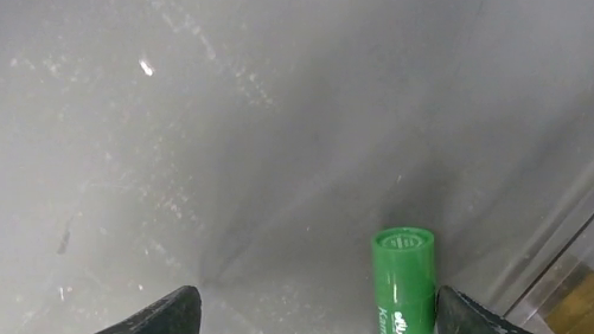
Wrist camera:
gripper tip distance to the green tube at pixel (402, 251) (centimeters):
3
